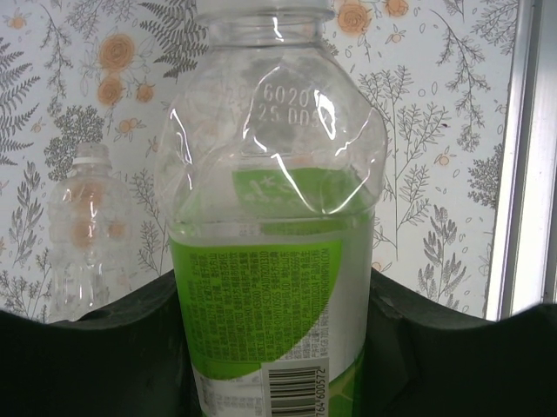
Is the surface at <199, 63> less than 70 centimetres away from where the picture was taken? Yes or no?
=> yes
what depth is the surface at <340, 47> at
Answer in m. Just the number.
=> 0.311
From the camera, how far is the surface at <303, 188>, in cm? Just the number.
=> 7.5
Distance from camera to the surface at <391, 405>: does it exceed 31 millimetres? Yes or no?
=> yes
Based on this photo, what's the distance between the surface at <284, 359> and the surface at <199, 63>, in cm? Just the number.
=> 31.5
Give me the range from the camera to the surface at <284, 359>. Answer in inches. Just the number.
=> 3.2
